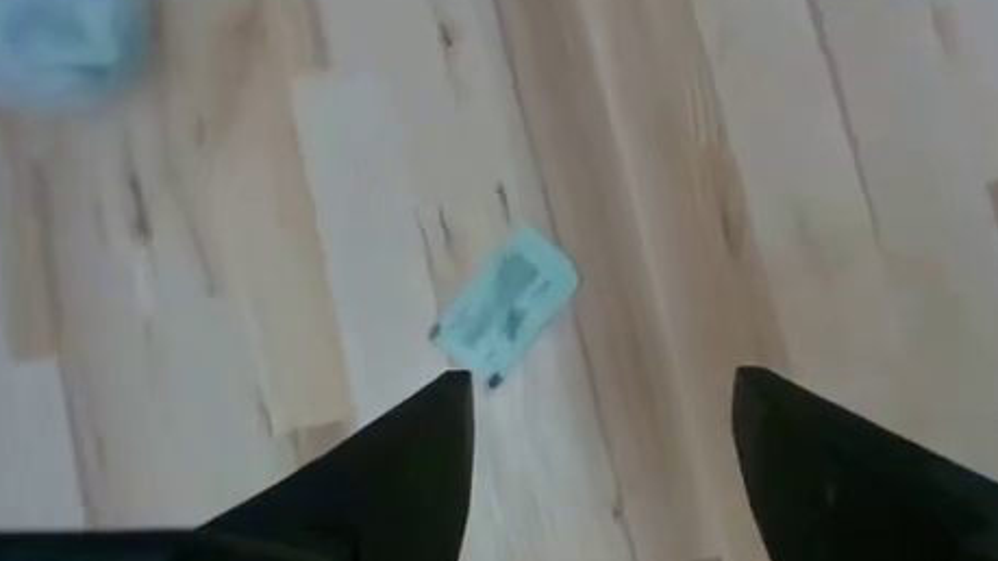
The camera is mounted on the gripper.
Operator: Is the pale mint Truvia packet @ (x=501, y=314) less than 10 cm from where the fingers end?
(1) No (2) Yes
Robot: (1) No
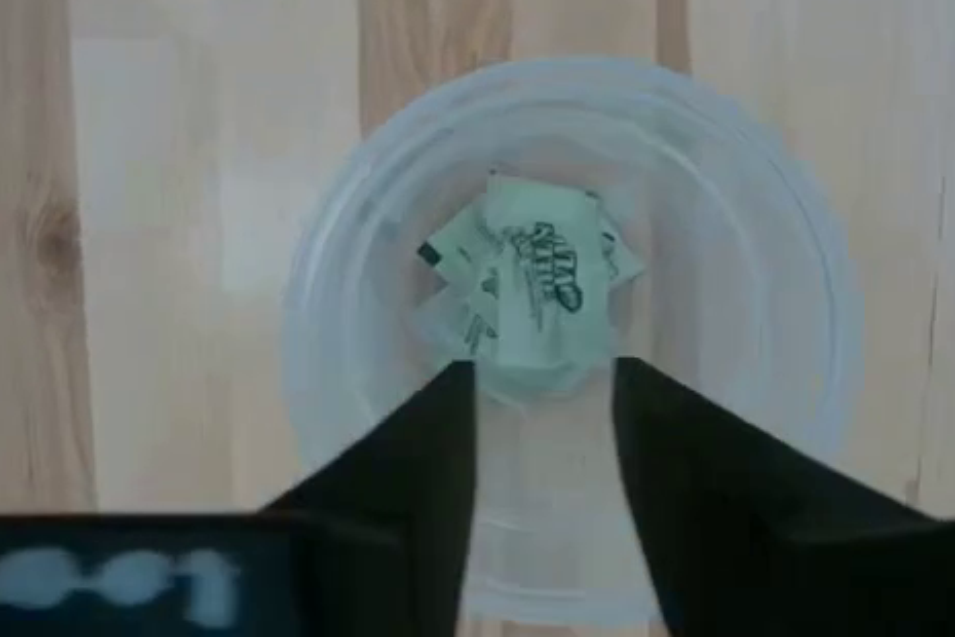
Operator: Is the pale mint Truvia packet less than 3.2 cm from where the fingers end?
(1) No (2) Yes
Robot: (1) No
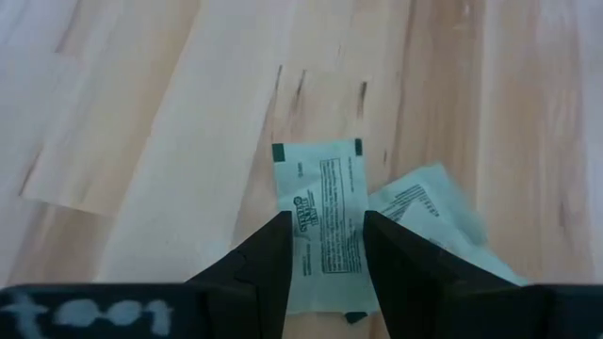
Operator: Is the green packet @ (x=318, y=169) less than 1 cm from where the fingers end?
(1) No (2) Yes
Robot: (1) No
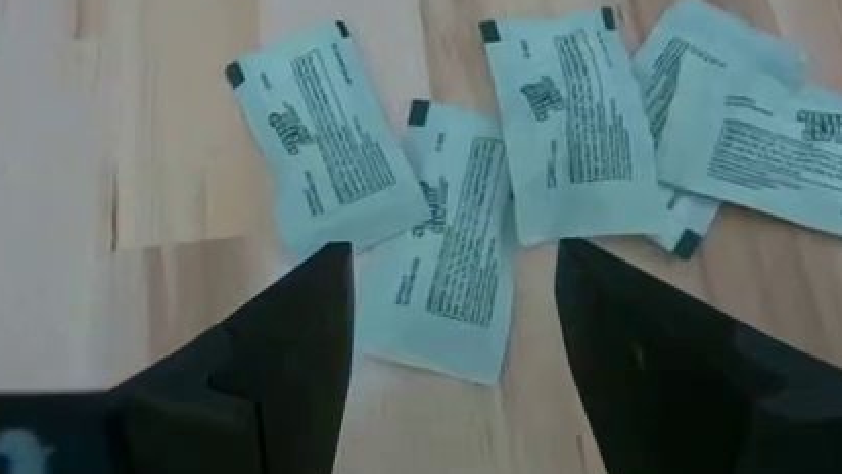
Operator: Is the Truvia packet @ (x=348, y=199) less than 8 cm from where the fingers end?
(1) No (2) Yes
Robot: (2) Yes
